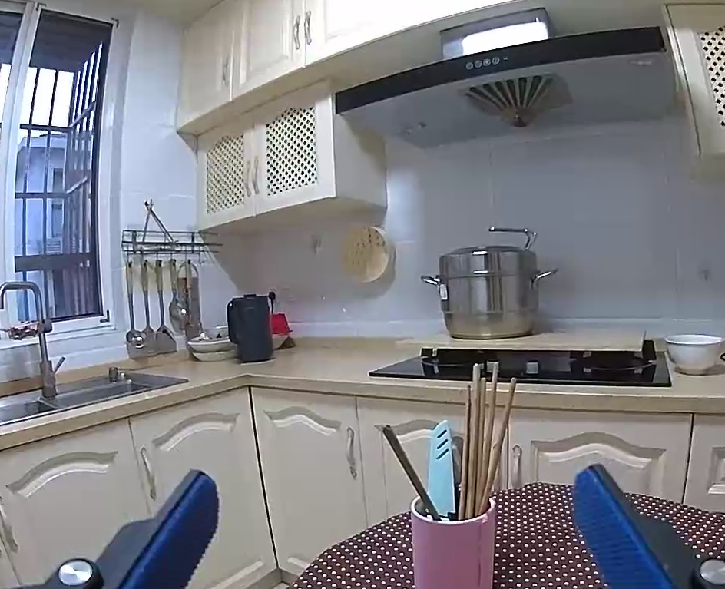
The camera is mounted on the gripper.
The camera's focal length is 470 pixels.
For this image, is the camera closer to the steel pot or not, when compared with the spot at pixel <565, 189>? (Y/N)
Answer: Y
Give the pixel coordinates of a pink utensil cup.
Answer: <453, 557>
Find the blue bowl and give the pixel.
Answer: not visible
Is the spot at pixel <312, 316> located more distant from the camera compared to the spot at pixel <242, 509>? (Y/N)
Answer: Y
